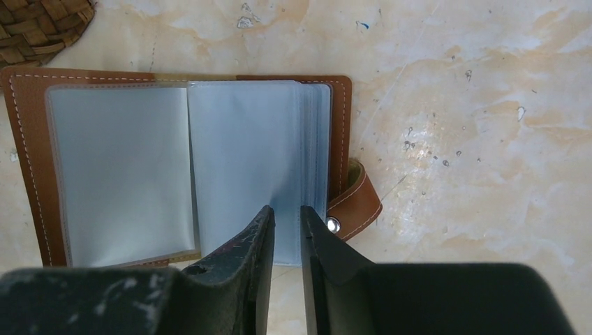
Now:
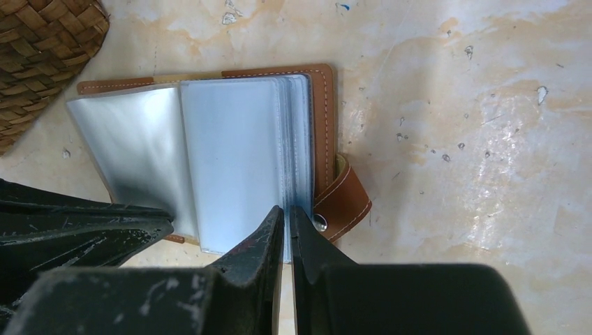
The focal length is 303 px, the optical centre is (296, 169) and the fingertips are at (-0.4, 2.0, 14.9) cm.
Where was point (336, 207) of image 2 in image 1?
[350, 209]
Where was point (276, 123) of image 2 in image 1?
[295, 129]
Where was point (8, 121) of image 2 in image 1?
out of view
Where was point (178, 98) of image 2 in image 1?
[185, 98]
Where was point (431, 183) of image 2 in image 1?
[432, 185]
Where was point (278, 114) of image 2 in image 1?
[299, 120]
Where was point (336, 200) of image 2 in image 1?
[350, 203]
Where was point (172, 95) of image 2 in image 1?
[179, 95]
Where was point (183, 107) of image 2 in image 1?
[190, 107]
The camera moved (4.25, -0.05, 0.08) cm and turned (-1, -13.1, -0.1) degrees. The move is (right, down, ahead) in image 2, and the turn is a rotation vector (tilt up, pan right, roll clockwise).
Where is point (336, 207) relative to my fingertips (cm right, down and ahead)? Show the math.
In image 1: (350, 209)
Lens distortion: small
Corrected for the turn = (350, 209) rotated by (1, 13.1, 0.1) degrees = (426, 206)
Disparity in x = 426 - 336 = 90 px
Pixels from centre = 426 - 296 = 130 px
Depth = (focal length * move right - pixels from centre * move ahead) / disparity = (303 * 4.25 - 130 * 0.08) / 90 = (1287.75 - 10.4) / 90 = 1277.35 / 90 = 14.2 cm
Right of the camera = (x - centre x) * depth / focal length = (336 - 296) * 14.2 / 303 = 1.9 cm
Down from the camera = (y - centre y) * depth / focal length = (207 - 169) * 14.2 / 303 = 1.8 cm
From the fingertips = (right, down, depth) - fingertips = (1.9, 1.8, 14.2) - (-0.4, 2.0, 14.9) = (2.3, -0.2, -0.7) cm
Would the fingertips close on that exact spot? maybe
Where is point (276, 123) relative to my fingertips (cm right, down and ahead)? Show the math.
In image 1: (295, 129)
Lens distortion: small
Corrected for the turn = (295, 129) rotated by (1, 13.1, 0.1) degrees = (366, 123)
Disparity in x = 366 - 276 = 90 px
Pixels from centre = 366 - 296 = 70 px
Depth = (focal length * move right - pixels from centre * move ahead) / disparity = (303 * 4.25 - 70 * 0.08) / 90 = (1287.75 - 5.6) / 90 = 1282.15 / 90 = 14.2 cm
Right of the camera = (x - centre x) * depth / focal length = (276 - 296) * 14.2 / 303 = -0.9 cm
Down from the camera = (y - centre y) * depth / focal length = (123 - 169) * 14.2 / 303 = -2.2 cm
From the fingertips = (right, down, depth) - fingertips = (-0.9, -2.2, 14.2) - (-0.4, 2.0, 14.9) = (-0.5, -4.2, -0.7) cm
Would the fingertips close on that exact spot? no
